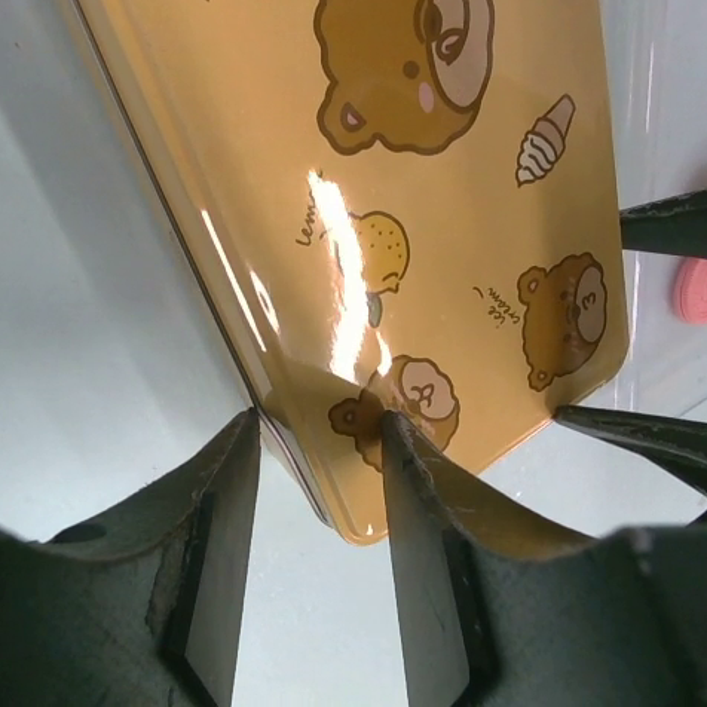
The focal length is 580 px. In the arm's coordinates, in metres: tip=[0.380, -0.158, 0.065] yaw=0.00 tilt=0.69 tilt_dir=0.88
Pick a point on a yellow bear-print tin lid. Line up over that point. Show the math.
Yellow bear-print tin lid: at (382, 168)
Spot straight below the gripper: (318, 424)
Offset right in the picture ~ 0.017 m
Offset up in the picture ~ 0.063 m
Picture right, in the arm's axes = (cos(yaw), sin(yaw)) = (cos(0.00), sin(0.00)) = (1.000, 0.000)
Picture up, in the arm's axes = (-sin(yaw), cos(yaw)) = (0.000, 1.000)
Move = offset right * picture right + offset up * picture up = 0.017 * (1.000, 0.000) + 0.063 * (0.000, 1.000) = (0.017, 0.063) m
New position = tip + move = (0.380, -0.158) + (0.017, 0.063) = (0.397, -0.095) m
Distance to move = sqrt(0.017**2 + 0.063**2) = 0.065 m
Lined up before moving (within 0.02 m)? 0.065 >= 0.02, so no
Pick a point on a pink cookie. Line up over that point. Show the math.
Pink cookie: at (704, 284)
Spot straight below the gripper: (318, 424)
Offset right in the picture ~ 0.258 m
Offset up in the picture ~ -0.006 m (as if seen from straight overhead; perspective puts the point's pixel above the landing spot)
Picture right, in the arm's axes = (cos(yaw), sin(yaw)) = (cos(0.00), sin(0.00)) = (1.000, 0.000)
Picture up, in the arm's axes = (-sin(yaw), cos(yaw)) = (0.000, 1.000)
Move = offset right * picture right + offset up * picture up = 0.258 * (1.000, 0.000) + (-0.006) * (0.000, 1.000) = (0.258, -0.006) m
New position = tip + move = (0.380, -0.158) + (0.258, -0.006) = (0.638, -0.164) m
Distance to move = sqrt(0.258**2 + (-0.006)**2) = 0.258 m
Lined up before moving (within 0.02 m)? 0.258 >= 0.02, so no
